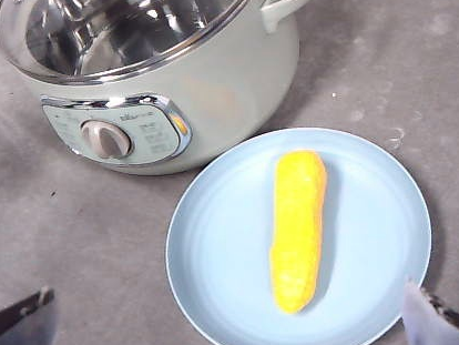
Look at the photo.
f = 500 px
If air were blown at the plate at [370, 230] from the outside inward toward the photo's middle, which way would the plate at [370, 230] be pushed, left or right?
=> left
Which of the steamer at [226, 74] or the corn at [298, 230] would come nearer the other if slid leftward in the camera's view?
=> the corn
Dragging a cursor across the photo from the left edge to the right edge, which would it pass first, the steamer at [226, 74] or the corn at [298, 230]?
=> the steamer
